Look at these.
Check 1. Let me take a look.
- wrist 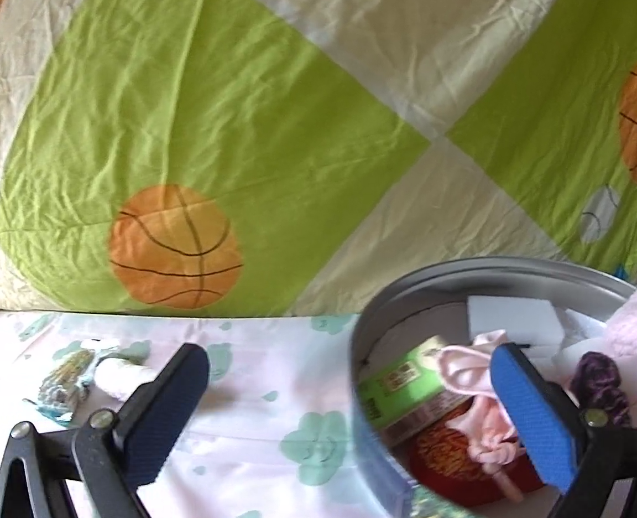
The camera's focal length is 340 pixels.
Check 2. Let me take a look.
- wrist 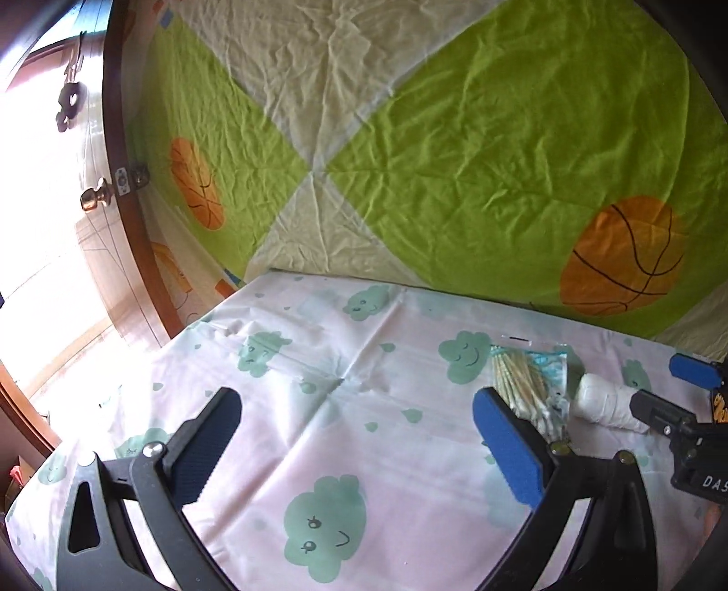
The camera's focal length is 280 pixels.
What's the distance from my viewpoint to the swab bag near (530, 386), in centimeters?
about 15.3 centimetres
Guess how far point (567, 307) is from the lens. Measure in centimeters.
about 22.5 centimetres
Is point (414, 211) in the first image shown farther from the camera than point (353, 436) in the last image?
yes
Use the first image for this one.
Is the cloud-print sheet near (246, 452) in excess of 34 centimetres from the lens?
no
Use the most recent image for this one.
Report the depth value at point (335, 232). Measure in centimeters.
about 29.3 centimetres
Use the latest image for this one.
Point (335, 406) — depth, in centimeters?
about 19.0 centimetres
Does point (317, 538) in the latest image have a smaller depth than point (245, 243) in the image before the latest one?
yes
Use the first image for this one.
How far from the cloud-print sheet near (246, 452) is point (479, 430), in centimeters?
about 15.0 centimetres
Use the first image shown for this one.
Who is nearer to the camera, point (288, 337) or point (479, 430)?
point (479, 430)
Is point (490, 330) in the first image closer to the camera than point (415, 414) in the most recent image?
no
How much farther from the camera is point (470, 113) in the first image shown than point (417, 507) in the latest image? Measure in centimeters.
12.5 centimetres
